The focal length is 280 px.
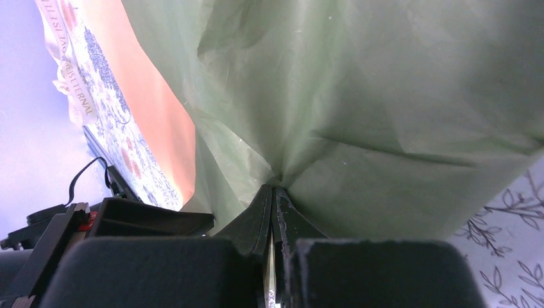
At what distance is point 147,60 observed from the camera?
223 millimetres

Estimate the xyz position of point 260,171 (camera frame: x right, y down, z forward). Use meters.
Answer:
(-0.007, 0.007, 0.141)

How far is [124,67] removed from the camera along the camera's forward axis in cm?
26.6

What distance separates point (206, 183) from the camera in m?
0.213

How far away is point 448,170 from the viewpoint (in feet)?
0.272

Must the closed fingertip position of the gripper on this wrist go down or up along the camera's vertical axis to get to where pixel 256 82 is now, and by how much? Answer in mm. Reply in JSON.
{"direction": "up", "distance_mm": 53}

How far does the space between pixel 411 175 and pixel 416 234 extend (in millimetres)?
23

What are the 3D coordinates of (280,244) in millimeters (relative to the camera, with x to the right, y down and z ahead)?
(1, 23, 73)

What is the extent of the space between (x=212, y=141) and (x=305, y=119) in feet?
0.236

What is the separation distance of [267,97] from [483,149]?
83 mm

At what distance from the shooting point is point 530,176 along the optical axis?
7.1 centimetres

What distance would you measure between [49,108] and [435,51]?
0.711 metres

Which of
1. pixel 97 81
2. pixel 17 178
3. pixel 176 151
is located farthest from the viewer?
pixel 17 178

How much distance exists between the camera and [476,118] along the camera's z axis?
0.074 m

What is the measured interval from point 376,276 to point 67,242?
0.199 meters

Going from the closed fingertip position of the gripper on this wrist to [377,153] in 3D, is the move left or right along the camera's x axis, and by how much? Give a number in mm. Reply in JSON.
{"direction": "right", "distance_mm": 37}

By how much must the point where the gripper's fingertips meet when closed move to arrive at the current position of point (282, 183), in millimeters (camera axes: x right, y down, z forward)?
(5, -5, -14)

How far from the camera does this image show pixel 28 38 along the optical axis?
1.614ft

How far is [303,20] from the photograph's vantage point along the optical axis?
4.11 inches

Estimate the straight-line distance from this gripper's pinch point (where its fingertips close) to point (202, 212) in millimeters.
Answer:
100

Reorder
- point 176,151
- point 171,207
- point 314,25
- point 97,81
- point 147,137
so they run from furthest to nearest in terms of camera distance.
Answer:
point 97,81 > point 171,207 > point 147,137 > point 176,151 > point 314,25

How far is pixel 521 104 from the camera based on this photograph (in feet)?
0.219

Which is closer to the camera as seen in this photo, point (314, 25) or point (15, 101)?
point (314, 25)

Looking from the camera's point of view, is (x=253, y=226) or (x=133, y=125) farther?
(x=133, y=125)

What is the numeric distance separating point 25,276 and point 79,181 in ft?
2.145

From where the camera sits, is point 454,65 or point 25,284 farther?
point 25,284

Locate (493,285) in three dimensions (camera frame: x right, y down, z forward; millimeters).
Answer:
(69, 40, 86)
